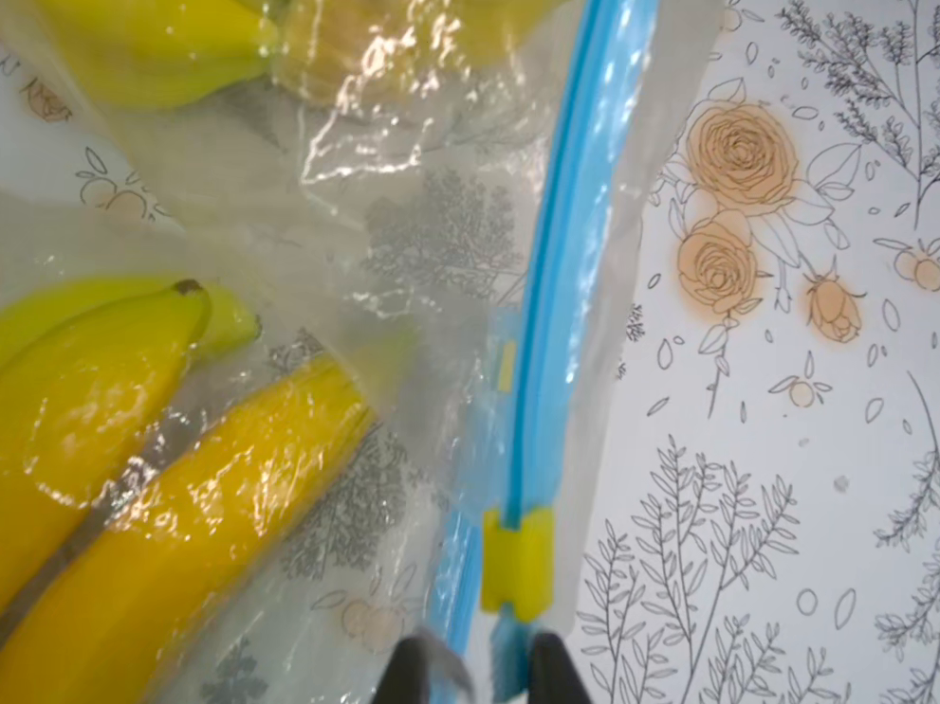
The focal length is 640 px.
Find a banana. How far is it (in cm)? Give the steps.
Pixel: (101, 636)
Opposite edges: (58, 579), (174, 662)
Size in pixels = sqrt((174 - 58)^2 + (662 - 579)^2) = 143 px
Real size ≈ 2.9 cm
Depth = focal length * real size / size in pixels = 640 * 2.9 / 143 = 13.0 cm
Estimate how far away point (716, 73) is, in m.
0.227
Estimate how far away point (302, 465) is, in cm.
14.9
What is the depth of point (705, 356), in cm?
19.8
